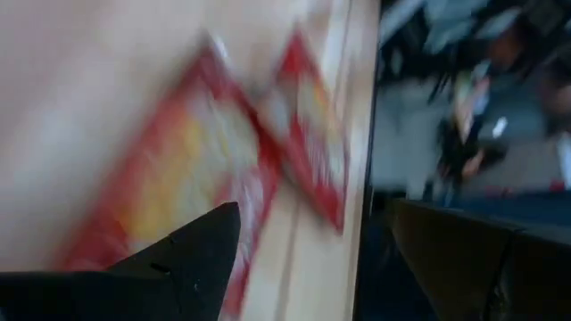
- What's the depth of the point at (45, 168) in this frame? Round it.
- 11 centimetres
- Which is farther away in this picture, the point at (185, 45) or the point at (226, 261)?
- the point at (185, 45)
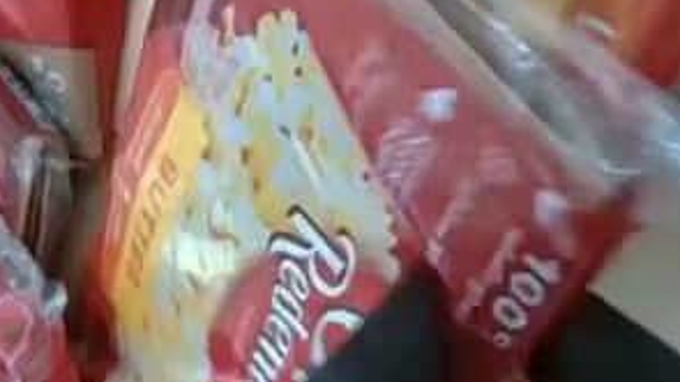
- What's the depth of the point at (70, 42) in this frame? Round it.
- 19 centimetres
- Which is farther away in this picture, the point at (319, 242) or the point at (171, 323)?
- the point at (171, 323)
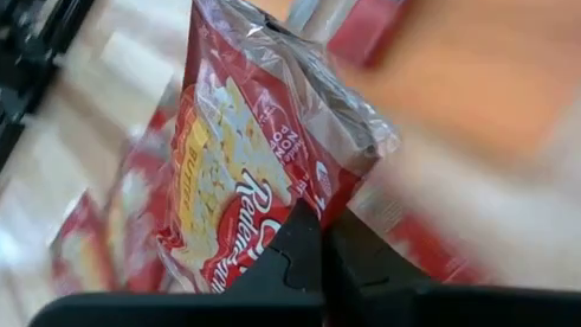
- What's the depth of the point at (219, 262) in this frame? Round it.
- 14 centimetres
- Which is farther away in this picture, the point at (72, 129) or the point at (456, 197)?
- the point at (72, 129)
